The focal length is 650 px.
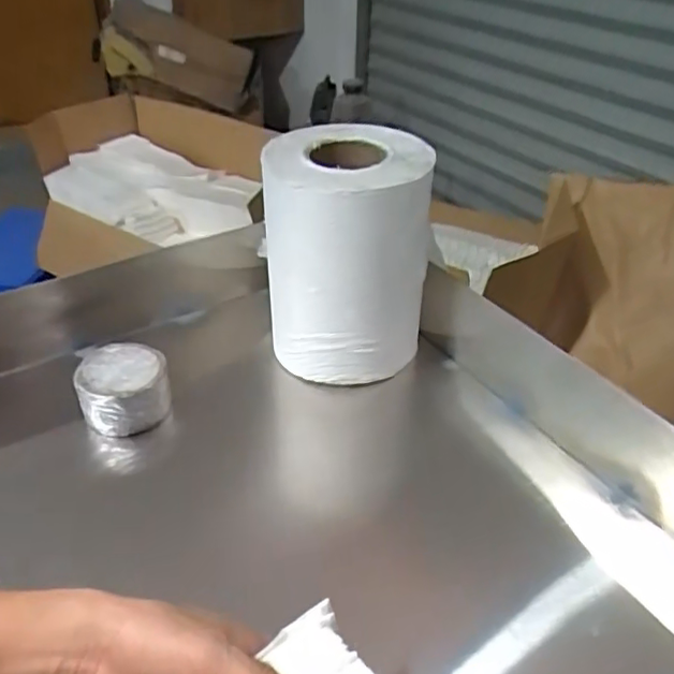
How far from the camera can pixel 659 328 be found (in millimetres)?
1635

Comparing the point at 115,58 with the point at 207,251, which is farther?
the point at 115,58

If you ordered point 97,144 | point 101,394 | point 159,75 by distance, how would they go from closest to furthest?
point 101,394 → point 97,144 → point 159,75

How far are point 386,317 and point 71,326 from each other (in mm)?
379

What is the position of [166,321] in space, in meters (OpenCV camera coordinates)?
(-0.210, -0.019, 0.797)

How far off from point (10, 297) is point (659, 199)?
4.999ft

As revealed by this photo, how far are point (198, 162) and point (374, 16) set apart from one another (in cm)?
82.7

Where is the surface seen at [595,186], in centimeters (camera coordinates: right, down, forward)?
(68.6, -40.1, 173.0)

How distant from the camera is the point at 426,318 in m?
0.74

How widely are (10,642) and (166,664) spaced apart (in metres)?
0.08

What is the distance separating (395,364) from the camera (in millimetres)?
710

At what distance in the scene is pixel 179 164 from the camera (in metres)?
2.02

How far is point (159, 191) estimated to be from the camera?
1.86 metres

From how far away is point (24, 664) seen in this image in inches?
13.02

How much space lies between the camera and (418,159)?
0.63 m

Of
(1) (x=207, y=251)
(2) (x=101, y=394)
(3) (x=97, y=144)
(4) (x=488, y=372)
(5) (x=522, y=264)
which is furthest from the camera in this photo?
(3) (x=97, y=144)

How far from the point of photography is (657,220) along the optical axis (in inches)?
65.08

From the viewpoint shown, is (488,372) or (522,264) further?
(522,264)

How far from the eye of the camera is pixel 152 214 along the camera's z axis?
185.5 centimetres

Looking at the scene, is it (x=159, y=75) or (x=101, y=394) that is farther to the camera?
(x=159, y=75)

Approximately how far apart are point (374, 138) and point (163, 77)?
219.1 centimetres

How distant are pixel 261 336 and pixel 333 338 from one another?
235 millimetres

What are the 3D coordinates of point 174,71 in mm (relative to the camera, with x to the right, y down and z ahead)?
(-639, -1043, 2550)
